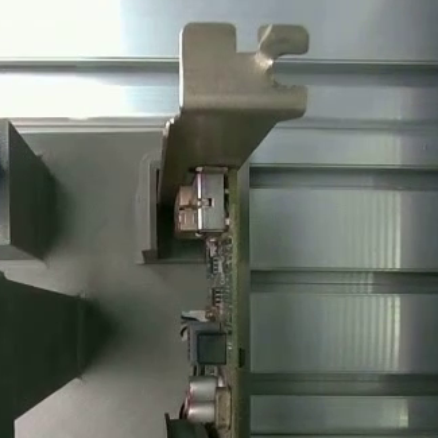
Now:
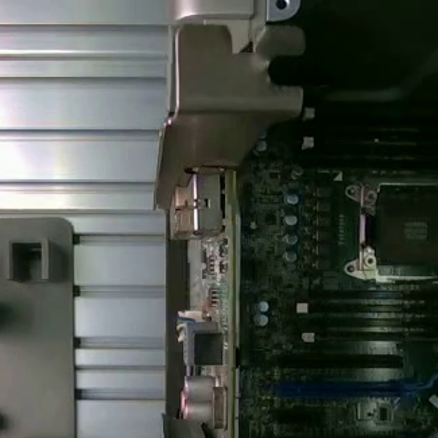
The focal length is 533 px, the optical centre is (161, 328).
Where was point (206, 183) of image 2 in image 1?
moved
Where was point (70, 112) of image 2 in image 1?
out of view
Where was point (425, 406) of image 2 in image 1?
out of view
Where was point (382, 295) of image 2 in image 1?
out of view
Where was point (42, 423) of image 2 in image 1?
out of view
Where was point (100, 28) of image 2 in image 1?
out of view
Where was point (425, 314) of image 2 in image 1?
out of view
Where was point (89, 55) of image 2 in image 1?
out of view
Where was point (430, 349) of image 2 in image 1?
out of view
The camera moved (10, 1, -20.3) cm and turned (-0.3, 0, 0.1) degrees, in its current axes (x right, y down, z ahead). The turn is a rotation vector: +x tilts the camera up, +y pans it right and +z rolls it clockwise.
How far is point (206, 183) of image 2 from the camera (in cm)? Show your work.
In image 1: it moved, so can't triangulate
Depth ≈ 13.4 cm
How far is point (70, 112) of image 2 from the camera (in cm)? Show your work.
In image 1: out of view, so can't triangulate
Depth ≈ 40.3 cm
